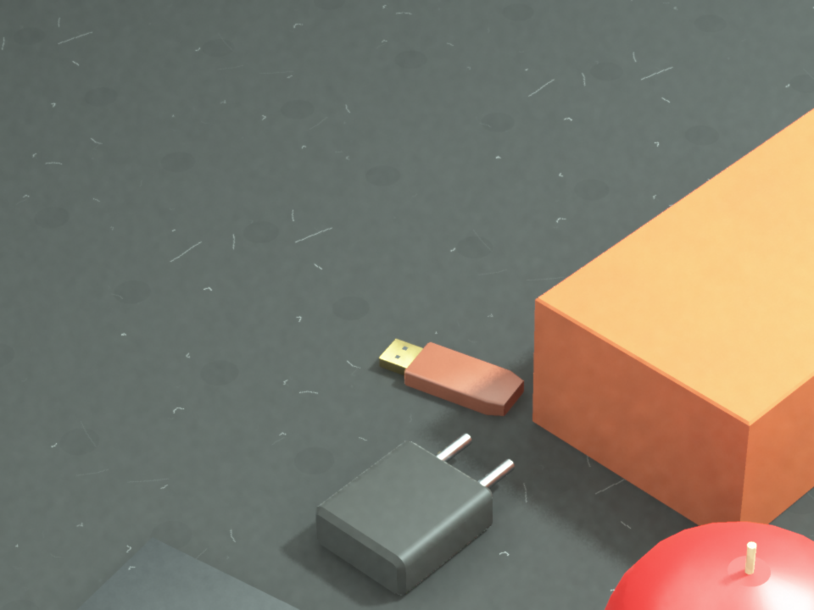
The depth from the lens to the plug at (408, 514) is 777 millimetres.
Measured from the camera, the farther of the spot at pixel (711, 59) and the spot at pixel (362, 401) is the spot at pixel (711, 59).
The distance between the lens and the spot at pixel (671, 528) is 795 millimetres.
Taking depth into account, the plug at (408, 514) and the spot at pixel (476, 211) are 185 millimetres apart.
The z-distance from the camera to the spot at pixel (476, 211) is 929 millimetres.
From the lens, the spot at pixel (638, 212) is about 926 millimetres away.
